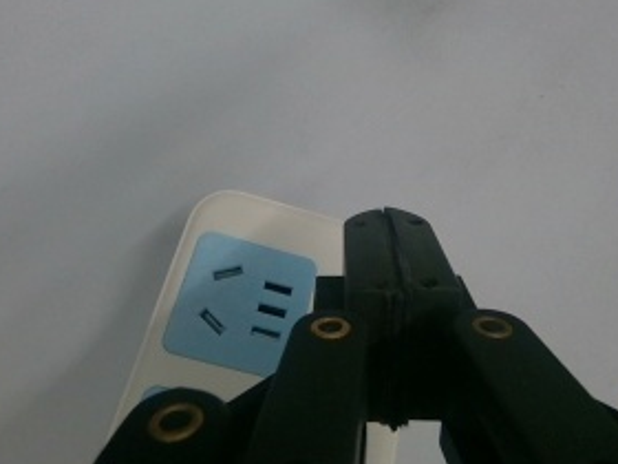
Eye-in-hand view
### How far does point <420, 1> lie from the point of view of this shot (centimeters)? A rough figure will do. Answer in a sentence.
The depth of point <420, 1> is 22 cm.

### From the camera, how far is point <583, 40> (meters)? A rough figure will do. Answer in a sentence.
The depth of point <583, 40> is 0.23 m.

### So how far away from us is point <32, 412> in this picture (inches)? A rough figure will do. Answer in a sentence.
Point <32, 412> lies at roughly 6 in from the camera.

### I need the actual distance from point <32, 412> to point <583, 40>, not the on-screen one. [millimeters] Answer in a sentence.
In the real scene, point <32, 412> and point <583, 40> are separated by 274 mm, point to point.

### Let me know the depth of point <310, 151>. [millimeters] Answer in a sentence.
Seen from the camera, point <310, 151> lies at a depth of 184 mm.

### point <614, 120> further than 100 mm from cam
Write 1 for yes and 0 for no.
1

